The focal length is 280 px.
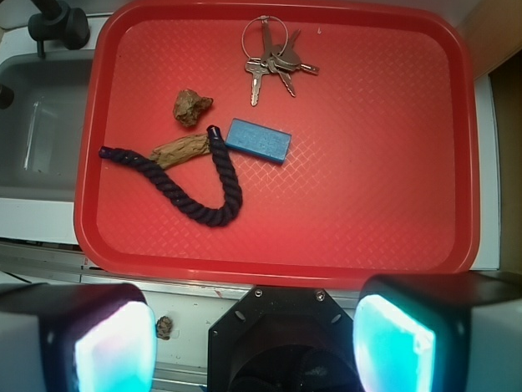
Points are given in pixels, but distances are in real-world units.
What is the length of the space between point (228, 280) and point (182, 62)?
0.797 ft

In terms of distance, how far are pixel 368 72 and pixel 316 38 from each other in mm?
69

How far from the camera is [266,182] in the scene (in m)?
0.291

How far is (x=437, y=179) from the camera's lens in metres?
0.296

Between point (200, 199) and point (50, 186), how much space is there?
0.180m

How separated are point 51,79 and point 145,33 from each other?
13.0cm

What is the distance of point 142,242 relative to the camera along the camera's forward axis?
0.283 m

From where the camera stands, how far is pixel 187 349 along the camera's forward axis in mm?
275

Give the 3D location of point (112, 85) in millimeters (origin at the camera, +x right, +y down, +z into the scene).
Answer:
(-168, -126, 299)

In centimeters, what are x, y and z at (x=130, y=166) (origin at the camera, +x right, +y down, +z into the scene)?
(-14.1, -3.2, 29.0)

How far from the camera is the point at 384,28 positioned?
312 mm

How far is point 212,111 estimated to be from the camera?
0.976 ft

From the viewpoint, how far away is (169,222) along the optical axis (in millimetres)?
285

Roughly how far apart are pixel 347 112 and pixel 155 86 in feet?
0.697

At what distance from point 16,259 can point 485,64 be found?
0.571 metres

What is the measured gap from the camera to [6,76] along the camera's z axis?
1.012 ft

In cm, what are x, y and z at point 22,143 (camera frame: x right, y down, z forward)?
(-28.8, -6.4, 30.0)

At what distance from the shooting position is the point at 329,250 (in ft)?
0.938
